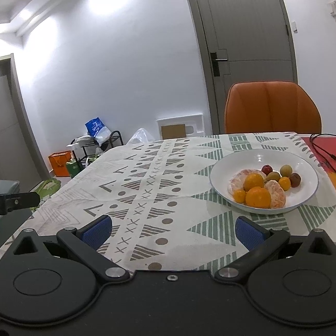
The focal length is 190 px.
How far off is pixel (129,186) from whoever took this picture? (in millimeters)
445 millimeters

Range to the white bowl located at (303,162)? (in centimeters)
31.7 centimeters

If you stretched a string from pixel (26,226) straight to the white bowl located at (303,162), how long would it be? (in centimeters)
64.6 centimeters

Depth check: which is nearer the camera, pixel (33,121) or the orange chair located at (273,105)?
The orange chair located at (273,105)

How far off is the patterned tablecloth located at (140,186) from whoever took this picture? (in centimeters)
43.8 centimeters

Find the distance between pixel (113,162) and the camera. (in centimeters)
61.6 centimeters

